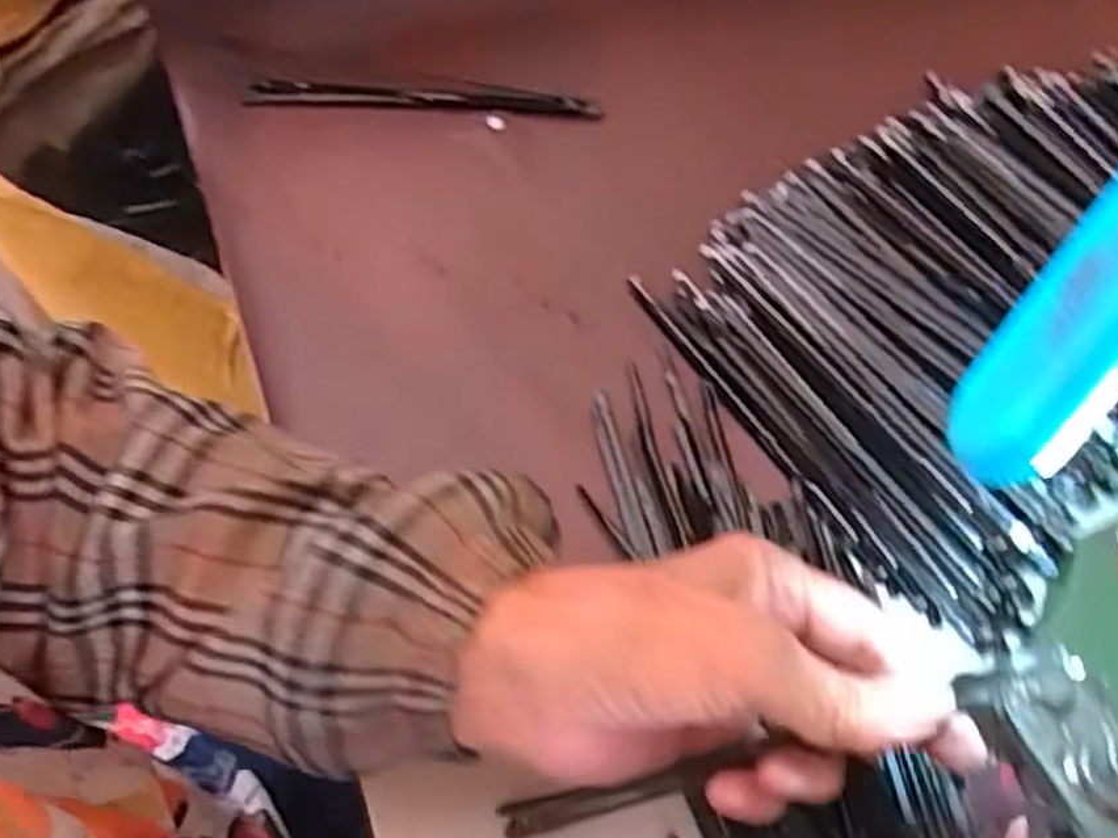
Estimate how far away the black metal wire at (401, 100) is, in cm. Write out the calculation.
Endpoints: (244, 94), (600, 107)
True span ≈ 18.9 cm
Span in pixels = sqrt((600 - 244)^2 + (107 - 94)^2) = 356 px
Focal length ≈ 900 px
Depth = focal length * true span / span in pixels = 900 * 18.9 / 356 = 47.8 cm
